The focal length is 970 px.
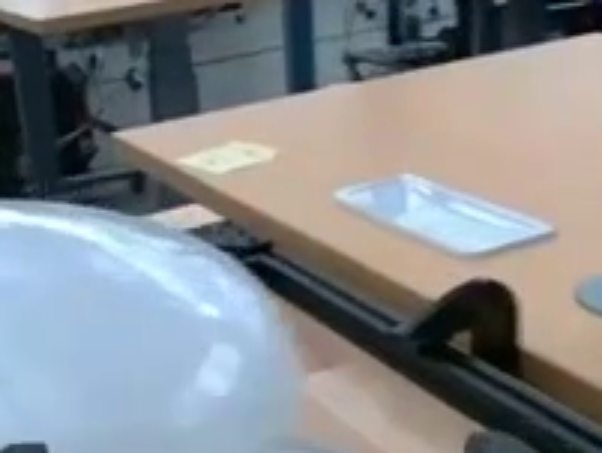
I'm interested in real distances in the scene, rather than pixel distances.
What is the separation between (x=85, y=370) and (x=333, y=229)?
2.040 ft

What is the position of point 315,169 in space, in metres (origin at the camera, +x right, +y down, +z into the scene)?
(0.010, -0.050, 0.909)

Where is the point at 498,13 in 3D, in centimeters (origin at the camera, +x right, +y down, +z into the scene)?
(51.5, -56.4, 281.7)

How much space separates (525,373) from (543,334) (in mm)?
29

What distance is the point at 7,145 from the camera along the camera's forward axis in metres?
2.36

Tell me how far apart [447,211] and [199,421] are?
649 millimetres

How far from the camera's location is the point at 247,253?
2.167 ft

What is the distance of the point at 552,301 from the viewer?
62.5cm

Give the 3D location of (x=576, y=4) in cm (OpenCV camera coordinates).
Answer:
(74.7, -60.5, 294.0)

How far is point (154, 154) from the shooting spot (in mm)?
992

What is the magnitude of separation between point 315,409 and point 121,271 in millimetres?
355

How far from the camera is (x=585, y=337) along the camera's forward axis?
58.0 centimetres

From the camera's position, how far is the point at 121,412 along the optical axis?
0.14 meters

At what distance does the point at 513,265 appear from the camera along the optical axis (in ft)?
2.24

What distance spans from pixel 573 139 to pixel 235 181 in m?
0.31

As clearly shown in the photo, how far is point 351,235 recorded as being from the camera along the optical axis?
2.450 feet

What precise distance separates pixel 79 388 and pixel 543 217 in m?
0.66

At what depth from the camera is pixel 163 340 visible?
0.501 feet
